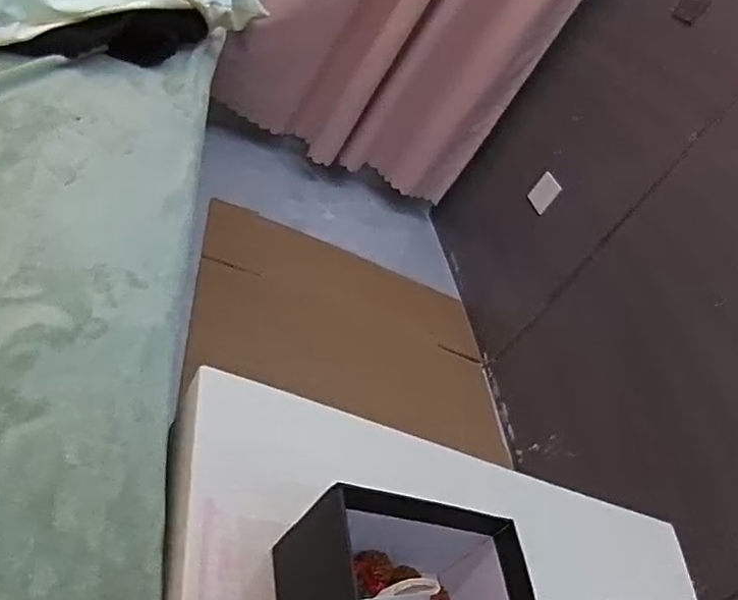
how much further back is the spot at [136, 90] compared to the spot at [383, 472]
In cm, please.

About 24.0 centimetres further away.

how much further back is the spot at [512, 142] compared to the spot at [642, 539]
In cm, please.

About 122.6 centimetres further away.

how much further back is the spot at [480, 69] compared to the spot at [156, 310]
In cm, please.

About 123.3 centimetres further away.

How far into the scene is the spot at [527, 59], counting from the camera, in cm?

The depth is 160.3 centimetres.

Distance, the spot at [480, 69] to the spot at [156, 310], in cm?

144.9 centimetres or so.

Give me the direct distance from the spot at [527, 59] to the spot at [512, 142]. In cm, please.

About 24.2 centimetres, straight-line.

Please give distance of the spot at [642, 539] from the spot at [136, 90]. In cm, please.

My estimate is 61.3 centimetres.

